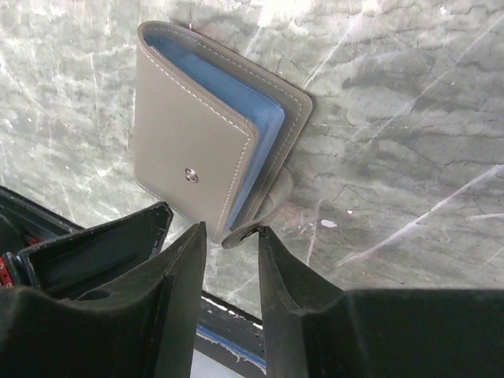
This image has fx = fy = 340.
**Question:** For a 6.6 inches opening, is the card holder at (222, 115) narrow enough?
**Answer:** Yes.

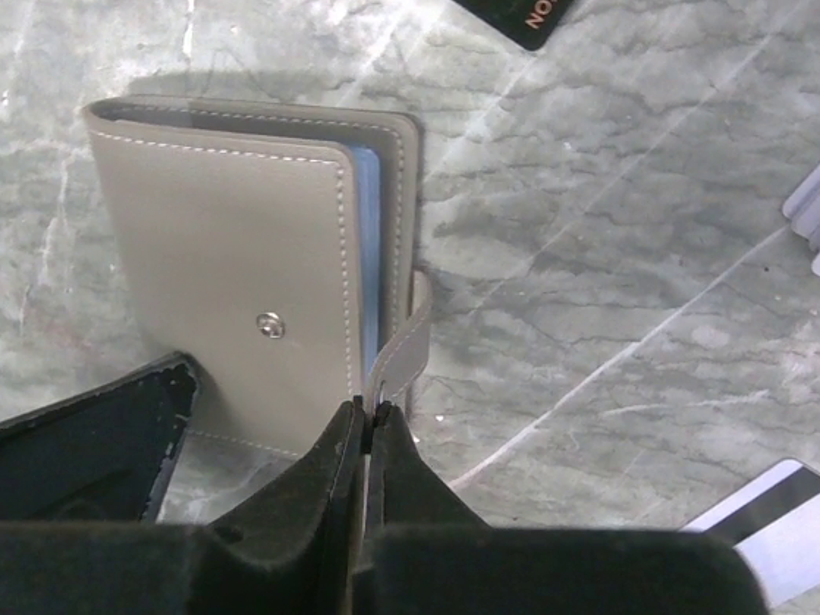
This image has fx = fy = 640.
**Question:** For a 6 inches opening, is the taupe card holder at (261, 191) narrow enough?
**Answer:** Yes.

